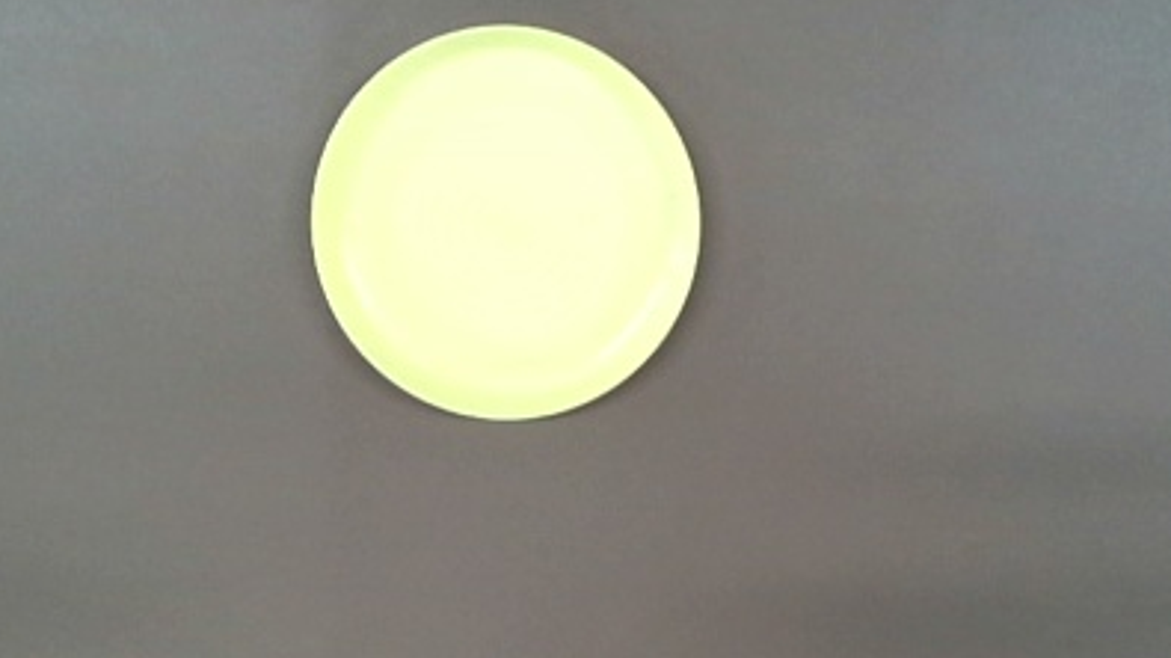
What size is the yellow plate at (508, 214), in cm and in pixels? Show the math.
Actual size: about 18.6 cm
Opposite edges: (505, 28), (505, 419)
Size in pixels = 419 - 28 = 391 px
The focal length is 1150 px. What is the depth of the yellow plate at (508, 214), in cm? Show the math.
Depth = focal length * actual size / size in pixels = 1150 * 18.6 / 391 = 54.7 cm
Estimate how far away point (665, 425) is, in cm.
58.5
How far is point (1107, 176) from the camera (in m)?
0.556
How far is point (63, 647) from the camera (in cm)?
61.3
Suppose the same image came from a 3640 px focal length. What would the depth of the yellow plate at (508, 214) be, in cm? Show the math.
Depth = focal length * actual size / size in pixels = 3640 * 18.6 / 391 = 173.2 cm
